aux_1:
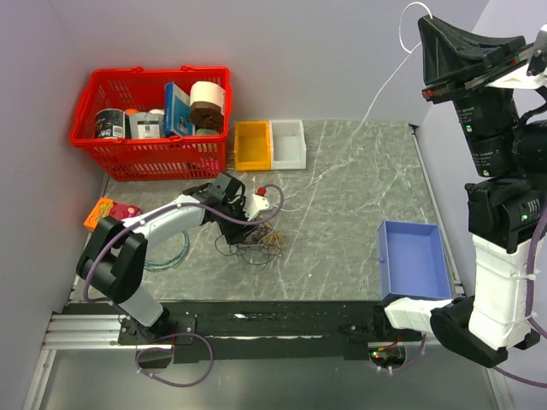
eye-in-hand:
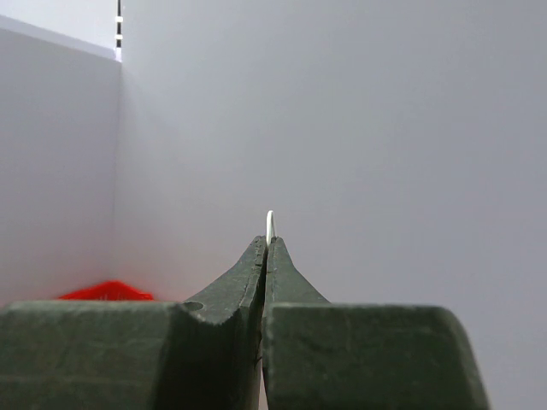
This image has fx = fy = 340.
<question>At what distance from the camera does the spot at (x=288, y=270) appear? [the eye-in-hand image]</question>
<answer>0.103 metres.</answer>
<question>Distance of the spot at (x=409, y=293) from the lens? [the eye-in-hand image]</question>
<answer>0.663 metres.</answer>
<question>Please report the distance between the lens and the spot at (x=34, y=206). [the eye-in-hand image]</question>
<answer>0.803 metres.</answer>
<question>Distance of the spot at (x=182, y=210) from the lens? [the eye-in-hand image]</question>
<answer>0.897 metres.</answer>
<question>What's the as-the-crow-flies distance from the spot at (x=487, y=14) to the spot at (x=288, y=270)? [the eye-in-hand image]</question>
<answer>0.645 metres.</answer>
